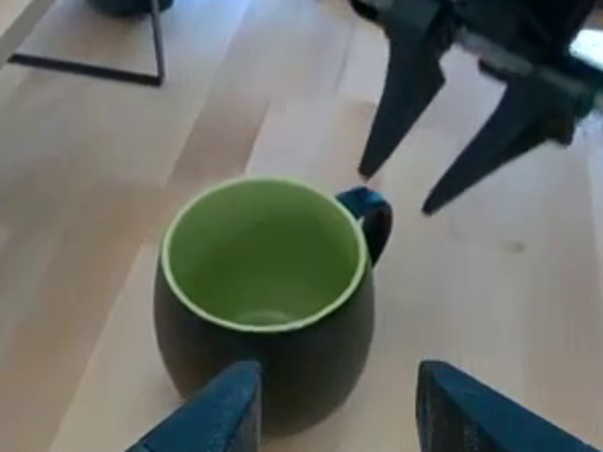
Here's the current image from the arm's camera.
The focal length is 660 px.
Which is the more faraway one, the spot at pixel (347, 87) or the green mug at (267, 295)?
The spot at pixel (347, 87) is further away.
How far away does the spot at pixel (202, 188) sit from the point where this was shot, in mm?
It's 438 mm away.
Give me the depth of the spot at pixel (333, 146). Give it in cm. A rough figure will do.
I'd estimate 47 cm.
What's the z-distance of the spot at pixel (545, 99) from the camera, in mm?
That's 295 mm.
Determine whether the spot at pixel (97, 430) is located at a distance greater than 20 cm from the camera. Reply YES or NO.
YES
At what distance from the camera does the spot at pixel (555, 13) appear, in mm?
294 mm.
